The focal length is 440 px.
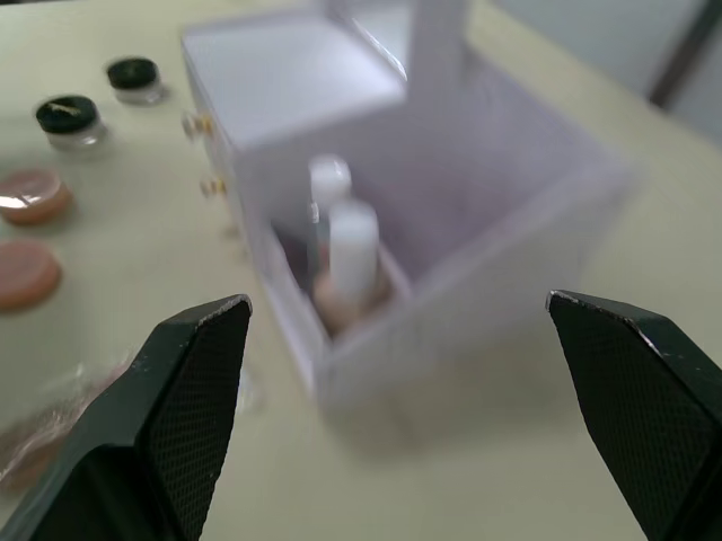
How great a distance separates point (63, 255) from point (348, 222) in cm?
25.8

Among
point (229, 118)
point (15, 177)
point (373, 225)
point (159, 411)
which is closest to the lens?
point (159, 411)

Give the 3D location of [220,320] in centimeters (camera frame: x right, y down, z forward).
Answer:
(-2.6, 1.0, 8.1)

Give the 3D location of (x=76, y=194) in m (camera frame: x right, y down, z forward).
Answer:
(-0.252, -0.063, 0.384)

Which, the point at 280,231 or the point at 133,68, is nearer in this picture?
the point at 280,231

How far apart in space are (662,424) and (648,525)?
0.70 inches

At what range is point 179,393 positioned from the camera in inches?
2.51

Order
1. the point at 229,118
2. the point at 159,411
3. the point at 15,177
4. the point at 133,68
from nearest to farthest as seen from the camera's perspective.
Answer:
the point at 159,411 < the point at 229,118 < the point at 15,177 < the point at 133,68

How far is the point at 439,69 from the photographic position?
0.270 m

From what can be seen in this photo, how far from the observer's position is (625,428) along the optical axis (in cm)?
7.5

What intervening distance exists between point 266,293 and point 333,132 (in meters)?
0.130

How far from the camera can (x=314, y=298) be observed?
0.258m

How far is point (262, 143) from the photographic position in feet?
0.824

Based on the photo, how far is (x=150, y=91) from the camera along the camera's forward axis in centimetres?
47.8

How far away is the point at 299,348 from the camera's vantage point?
0.291 m

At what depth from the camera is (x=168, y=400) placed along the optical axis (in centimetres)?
6.0

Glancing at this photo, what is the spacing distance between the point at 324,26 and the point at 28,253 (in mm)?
285

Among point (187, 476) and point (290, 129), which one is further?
point (290, 129)

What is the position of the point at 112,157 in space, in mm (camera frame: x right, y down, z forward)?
(-240, -104, 419)

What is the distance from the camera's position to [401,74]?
0.946 ft

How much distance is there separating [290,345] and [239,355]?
21.3cm

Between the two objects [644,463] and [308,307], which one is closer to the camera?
[644,463]
